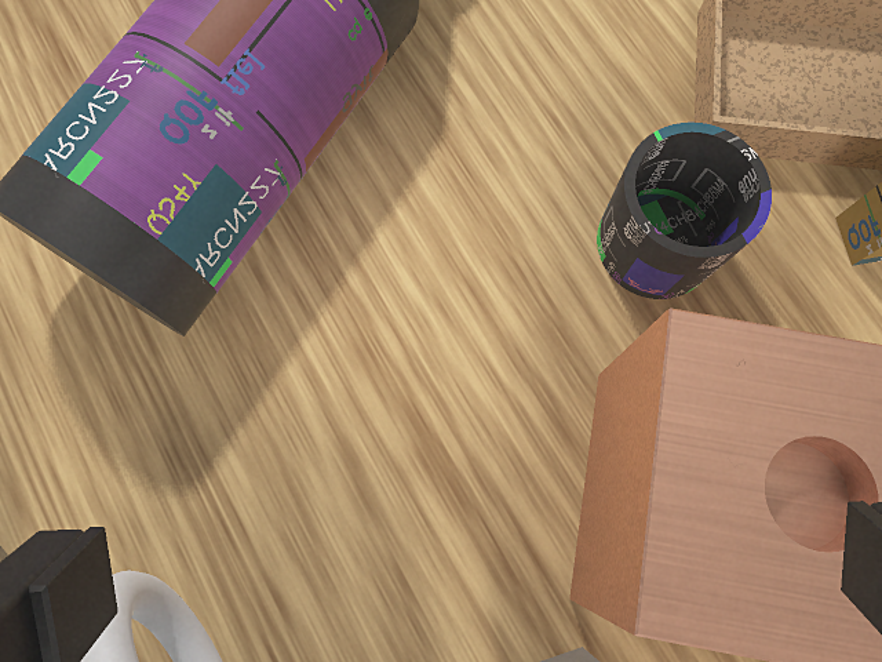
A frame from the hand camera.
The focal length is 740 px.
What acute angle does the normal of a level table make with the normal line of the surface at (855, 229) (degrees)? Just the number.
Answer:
90
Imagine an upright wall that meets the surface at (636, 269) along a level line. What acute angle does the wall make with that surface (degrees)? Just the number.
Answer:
1
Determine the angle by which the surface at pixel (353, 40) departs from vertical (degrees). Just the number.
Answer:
27
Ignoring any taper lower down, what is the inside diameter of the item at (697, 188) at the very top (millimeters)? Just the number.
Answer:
33
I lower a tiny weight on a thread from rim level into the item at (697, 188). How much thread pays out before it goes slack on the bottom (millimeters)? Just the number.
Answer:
37
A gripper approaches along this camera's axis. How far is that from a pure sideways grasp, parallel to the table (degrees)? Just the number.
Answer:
75
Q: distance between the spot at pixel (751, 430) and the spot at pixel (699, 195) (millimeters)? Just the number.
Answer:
101
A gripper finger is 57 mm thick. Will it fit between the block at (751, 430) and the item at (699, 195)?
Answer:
No
